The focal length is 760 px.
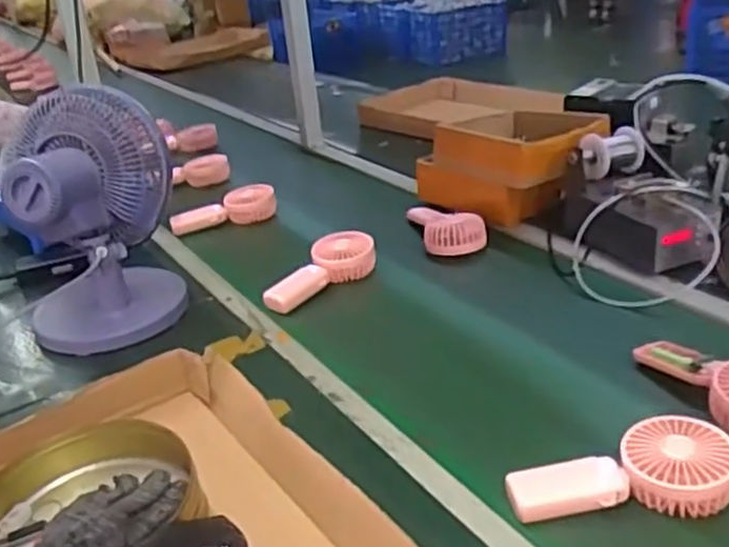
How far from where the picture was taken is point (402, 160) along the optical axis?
1.524 meters

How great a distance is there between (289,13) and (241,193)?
42.2 cm

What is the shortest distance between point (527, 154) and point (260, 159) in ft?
2.265

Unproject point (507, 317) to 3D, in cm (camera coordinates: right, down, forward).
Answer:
(17.6, 5.4, 94.3)

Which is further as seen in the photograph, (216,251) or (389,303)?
(216,251)

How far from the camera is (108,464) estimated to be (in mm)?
701

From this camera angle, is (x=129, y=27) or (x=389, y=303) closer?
(x=389, y=303)

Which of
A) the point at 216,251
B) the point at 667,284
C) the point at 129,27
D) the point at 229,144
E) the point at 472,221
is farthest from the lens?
the point at 129,27

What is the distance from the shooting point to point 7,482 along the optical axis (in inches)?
25.74

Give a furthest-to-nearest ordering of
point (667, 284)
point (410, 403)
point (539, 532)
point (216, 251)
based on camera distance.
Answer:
point (216, 251)
point (667, 284)
point (410, 403)
point (539, 532)

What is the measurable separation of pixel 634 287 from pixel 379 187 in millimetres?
518

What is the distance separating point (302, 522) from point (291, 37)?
1091 millimetres

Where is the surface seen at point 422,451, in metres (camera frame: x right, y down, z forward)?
(0.054, 0.167, 0.713)

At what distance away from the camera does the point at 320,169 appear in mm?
1438

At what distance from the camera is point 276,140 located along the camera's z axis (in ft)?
5.373

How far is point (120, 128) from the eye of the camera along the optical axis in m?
0.945

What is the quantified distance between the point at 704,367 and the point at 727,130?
1.166ft

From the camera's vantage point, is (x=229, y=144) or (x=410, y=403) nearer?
(x=410, y=403)

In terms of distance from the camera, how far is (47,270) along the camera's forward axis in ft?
3.670

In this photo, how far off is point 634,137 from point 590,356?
1.222 feet

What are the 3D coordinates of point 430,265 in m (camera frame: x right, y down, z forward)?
(0.093, -0.011, 1.077)

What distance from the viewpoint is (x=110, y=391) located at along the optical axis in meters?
0.772

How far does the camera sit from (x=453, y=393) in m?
0.814
